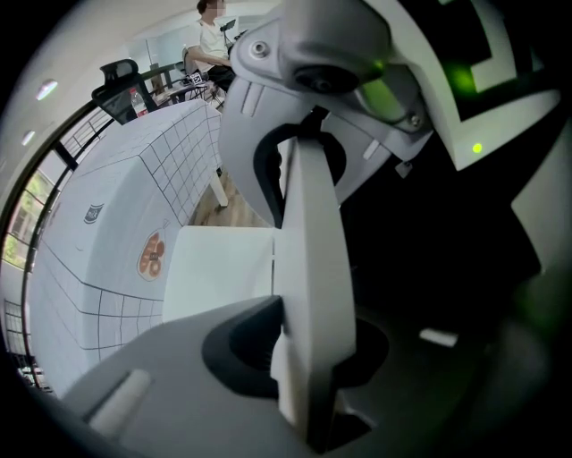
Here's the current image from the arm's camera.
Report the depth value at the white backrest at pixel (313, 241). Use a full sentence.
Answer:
The estimated depth of the white backrest at pixel (313, 241) from the camera is 71 millimetres.
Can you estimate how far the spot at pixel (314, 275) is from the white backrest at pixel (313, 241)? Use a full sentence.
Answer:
The vector from the white backrest at pixel (313, 241) to the spot at pixel (314, 275) has a length of 18 millimetres.
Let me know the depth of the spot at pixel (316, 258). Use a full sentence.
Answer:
From where the picture was taken, the spot at pixel (316, 258) is about 67 millimetres away.
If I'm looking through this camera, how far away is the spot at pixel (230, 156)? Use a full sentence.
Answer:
The spot at pixel (230, 156) appears at a camera distance of 66 millimetres.
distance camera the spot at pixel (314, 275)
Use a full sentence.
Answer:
The spot at pixel (314, 275) appears at a camera distance of 63 millimetres.
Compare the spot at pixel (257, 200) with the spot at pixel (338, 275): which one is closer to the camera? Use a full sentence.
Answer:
Checking the spot at pixel (257, 200) against the spot at pixel (338, 275), the one with less depth is the spot at pixel (338, 275).
